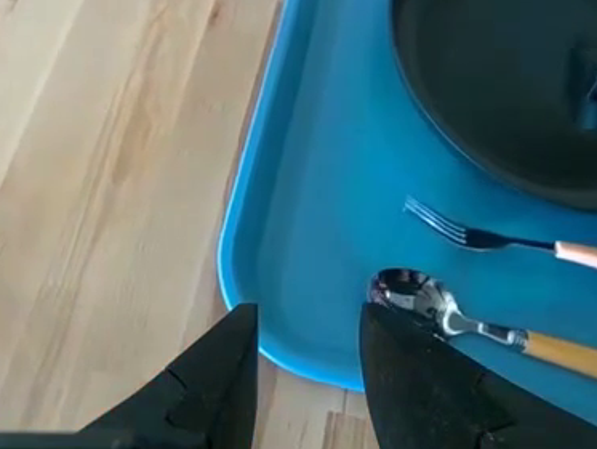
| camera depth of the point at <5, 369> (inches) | 10.8 |
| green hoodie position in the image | not found |
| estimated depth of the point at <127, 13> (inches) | 14.5 |
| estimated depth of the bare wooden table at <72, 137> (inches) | 13.0 |
